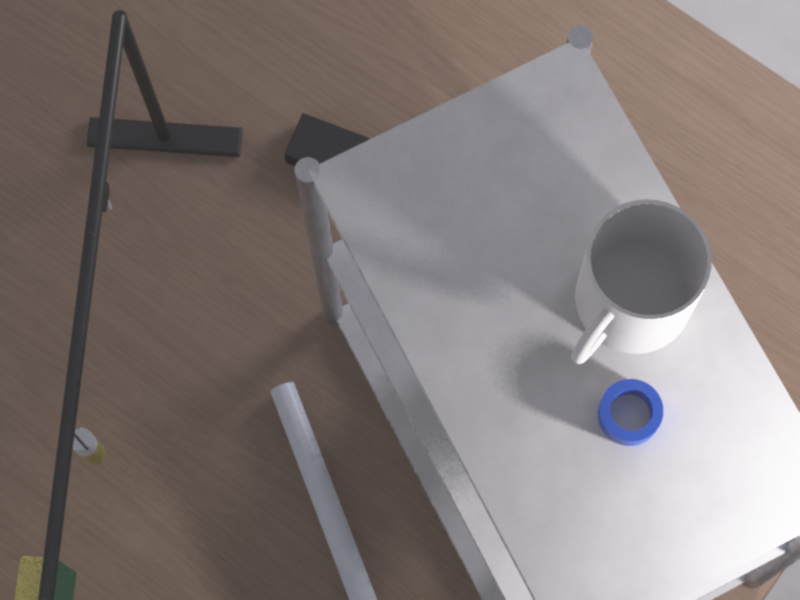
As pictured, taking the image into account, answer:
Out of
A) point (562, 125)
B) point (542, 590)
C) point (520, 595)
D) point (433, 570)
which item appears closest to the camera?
point (542, 590)

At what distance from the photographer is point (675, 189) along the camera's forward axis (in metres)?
1.973

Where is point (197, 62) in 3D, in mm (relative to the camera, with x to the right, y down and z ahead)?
(-214, -251, 2016)

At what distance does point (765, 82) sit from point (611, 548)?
2.449ft

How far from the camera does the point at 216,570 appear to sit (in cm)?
187.4

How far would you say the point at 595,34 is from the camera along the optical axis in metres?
2.019

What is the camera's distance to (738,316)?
4.823 ft

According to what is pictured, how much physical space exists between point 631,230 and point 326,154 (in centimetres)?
57.5

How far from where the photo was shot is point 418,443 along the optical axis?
1.889 meters

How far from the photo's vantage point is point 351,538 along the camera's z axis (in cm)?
186.1

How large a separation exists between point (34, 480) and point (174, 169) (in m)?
0.352

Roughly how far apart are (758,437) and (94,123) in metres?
0.851

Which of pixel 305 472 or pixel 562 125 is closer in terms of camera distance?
pixel 562 125

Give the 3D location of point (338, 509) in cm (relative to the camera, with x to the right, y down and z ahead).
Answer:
(-6.0, 20.5, 186.7)

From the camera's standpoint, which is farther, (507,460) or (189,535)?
(189,535)

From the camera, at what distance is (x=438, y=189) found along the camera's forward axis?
1500mm

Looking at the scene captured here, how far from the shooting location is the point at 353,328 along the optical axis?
192.1cm
